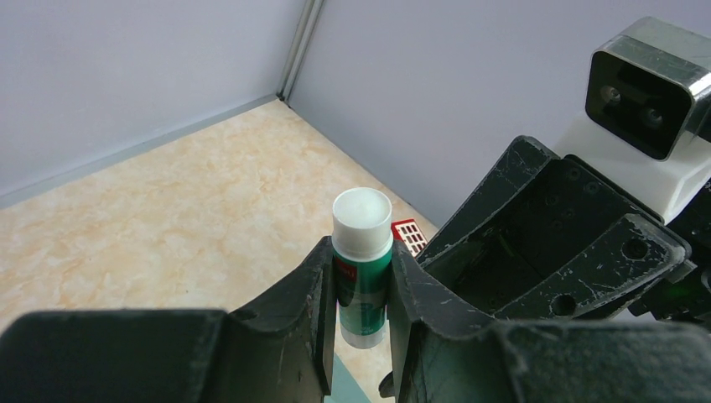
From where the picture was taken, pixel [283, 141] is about 791 millimetres away.
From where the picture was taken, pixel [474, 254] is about 187 millimetres away.
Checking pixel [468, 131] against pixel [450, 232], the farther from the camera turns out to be pixel [468, 131].
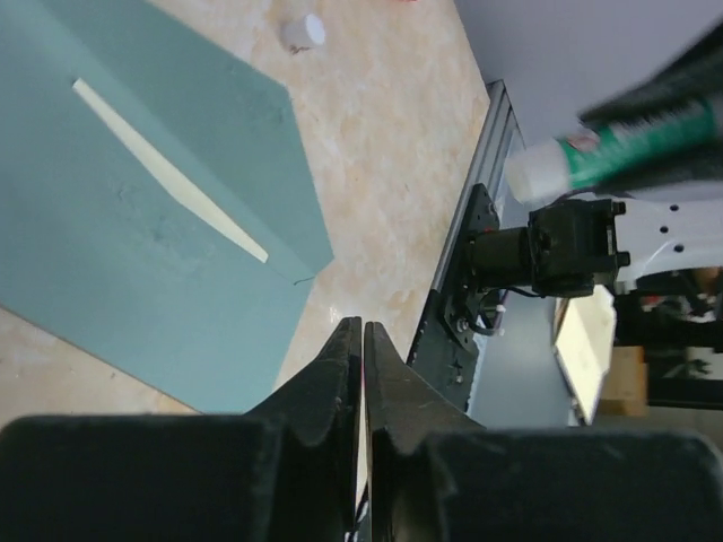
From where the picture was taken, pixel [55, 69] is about 199 millimetres away.
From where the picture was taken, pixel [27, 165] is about 188 millimetres away.
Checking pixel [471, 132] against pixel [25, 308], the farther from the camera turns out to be pixel [471, 132].
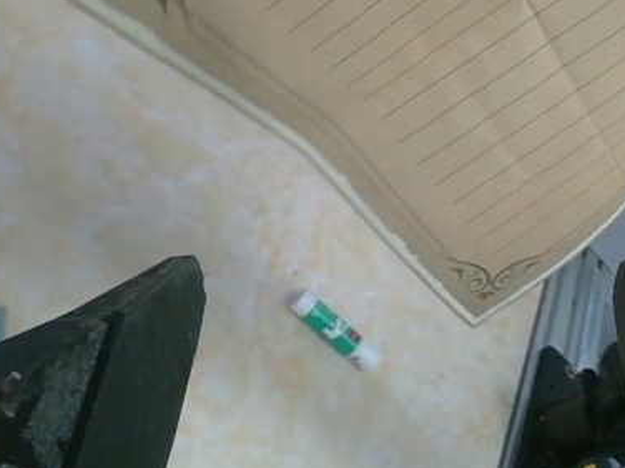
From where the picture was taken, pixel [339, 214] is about 648 millimetres away.
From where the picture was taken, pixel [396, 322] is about 629 millimetres away.
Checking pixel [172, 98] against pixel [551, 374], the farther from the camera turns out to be pixel [551, 374].
